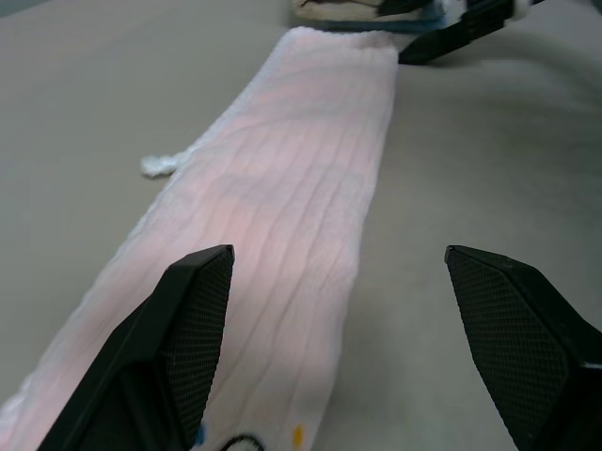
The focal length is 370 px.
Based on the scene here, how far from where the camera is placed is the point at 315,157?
0.789 ft

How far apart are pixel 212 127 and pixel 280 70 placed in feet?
0.320

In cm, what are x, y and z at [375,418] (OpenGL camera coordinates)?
(2.8, -7.3, -14.0)

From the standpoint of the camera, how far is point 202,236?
0.197 metres

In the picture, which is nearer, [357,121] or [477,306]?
[477,306]

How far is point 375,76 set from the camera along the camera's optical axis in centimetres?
31.1

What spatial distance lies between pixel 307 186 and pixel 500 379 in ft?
0.533

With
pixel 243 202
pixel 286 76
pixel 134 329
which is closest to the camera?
pixel 134 329

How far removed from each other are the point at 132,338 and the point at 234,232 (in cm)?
13.9

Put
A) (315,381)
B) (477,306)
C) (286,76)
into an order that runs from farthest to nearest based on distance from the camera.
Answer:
1. (286,76)
2. (315,381)
3. (477,306)

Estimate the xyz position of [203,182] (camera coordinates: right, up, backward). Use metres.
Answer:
(-0.059, 0.027, -0.226)

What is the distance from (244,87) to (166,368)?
11.25 inches

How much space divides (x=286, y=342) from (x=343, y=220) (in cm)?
7.8

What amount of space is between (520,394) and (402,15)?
0.395 m

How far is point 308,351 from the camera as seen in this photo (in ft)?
0.518

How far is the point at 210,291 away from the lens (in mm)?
82

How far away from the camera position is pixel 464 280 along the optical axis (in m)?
0.094

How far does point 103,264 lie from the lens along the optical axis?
188mm

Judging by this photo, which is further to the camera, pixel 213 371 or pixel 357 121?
pixel 357 121

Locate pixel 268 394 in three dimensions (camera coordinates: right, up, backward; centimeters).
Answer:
(-1.3, -6.6, -14.5)

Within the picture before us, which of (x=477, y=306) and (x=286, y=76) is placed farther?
(x=286, y=76)

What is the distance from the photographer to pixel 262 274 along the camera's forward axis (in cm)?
18.2

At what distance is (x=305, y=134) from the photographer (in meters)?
0.255
